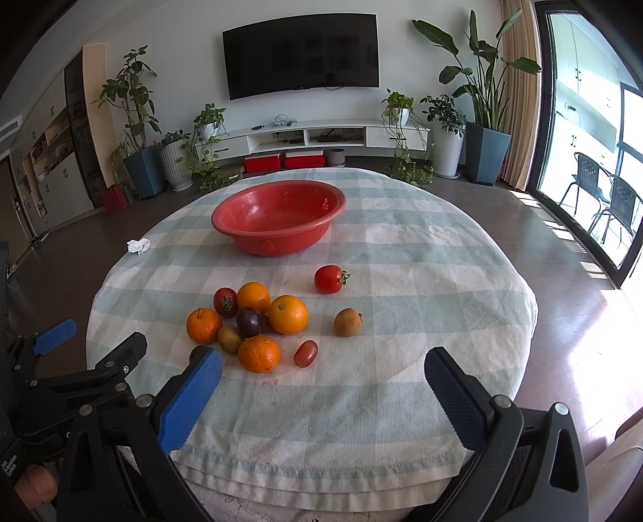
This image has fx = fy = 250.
Query: Is the spot at pixel <306, 109> farther from the camera than the spot at pixel <333, 73>?
A. No
B. Yes
Result: B. Yes
Query: 0.072 meters: is the spot at pixel <390, 449> farther than that from the camera?
A. Yes
B. No
Result: A. Yes
Query: 1.1 meters — is the spot at pixel <224, 183> closer than that to the camera?
A. Yes
B. No
Result: B. No
Query: Between the spot at pixel <224, 183> and the spot at pixel <383, 474>, how far is it?
A. 9.31 meters
B. 2.20 meters
C. 3.56 meters
D. 5.76 meters
Result: B. 2.20 meters
Query: which one is more distant the spot at pixel <268, 441> or the spot at pixel <383, 474>
A. the spot at pixel <268, 441>
B. the spot at pixel <383, 474>
Result: A. the spot at pixel <268, 441>
Query: Range to the spot at pixel <334, 332>?
A. 0.24 meters
B. 0.02 meters
C. 0.11 meters
D. 0.05 meters
Result: A. 0.24 meters
Query: How far off is the spot at pixel <268, 441> from the spot at pixel <334, 332>?
A. 0.12 meters
B. 0.08 meters
Result: A. 0.12 meters
